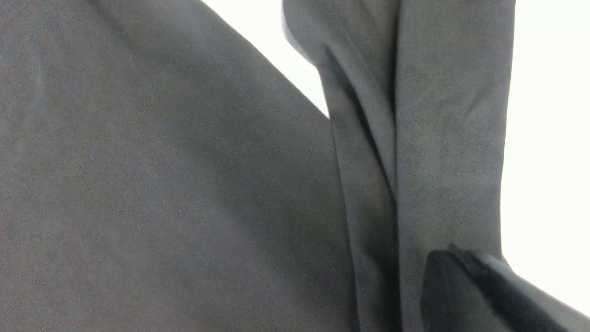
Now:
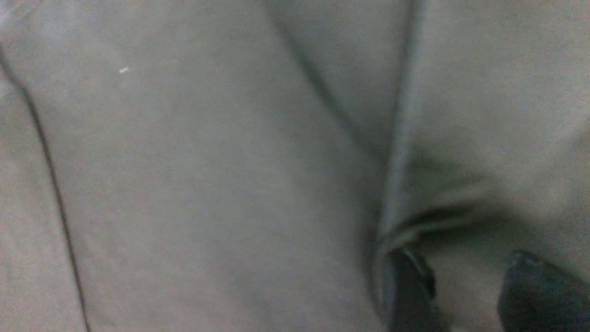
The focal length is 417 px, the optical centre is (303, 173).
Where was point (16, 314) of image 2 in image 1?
out of view
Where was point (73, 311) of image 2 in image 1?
out of view
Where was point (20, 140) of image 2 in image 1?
out of view
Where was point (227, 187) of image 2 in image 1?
[66, 277]
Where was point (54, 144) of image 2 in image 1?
out of view
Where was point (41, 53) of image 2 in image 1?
out of view
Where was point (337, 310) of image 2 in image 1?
out of view
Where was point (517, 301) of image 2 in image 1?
on the gripper
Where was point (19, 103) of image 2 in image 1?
out of view
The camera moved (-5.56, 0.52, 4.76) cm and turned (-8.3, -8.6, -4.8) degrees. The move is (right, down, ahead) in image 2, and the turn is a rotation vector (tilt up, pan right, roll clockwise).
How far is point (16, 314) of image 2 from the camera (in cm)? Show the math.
Match in image 1: out of view, so can't triangulate
Estimated depth ≈ 22.6 cm
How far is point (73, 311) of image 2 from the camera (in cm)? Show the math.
Match in image 1: out of view, so can't triangulate
Estimated depth ≈ 21.3 cm
